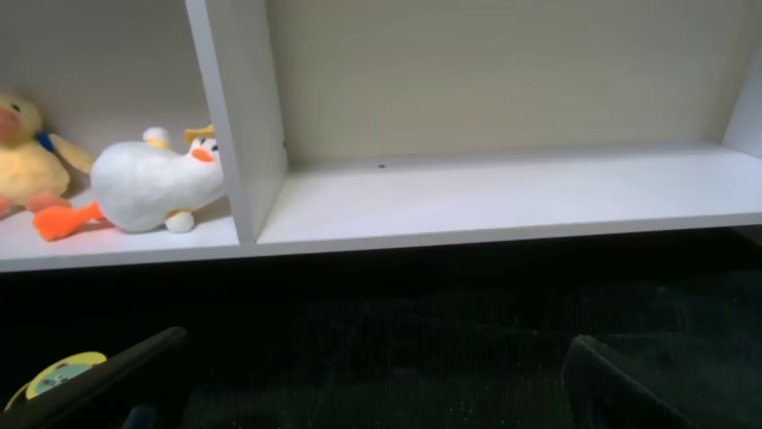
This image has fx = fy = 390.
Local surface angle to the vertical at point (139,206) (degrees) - 8°
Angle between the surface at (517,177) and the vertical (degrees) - 90°
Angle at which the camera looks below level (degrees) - 28°
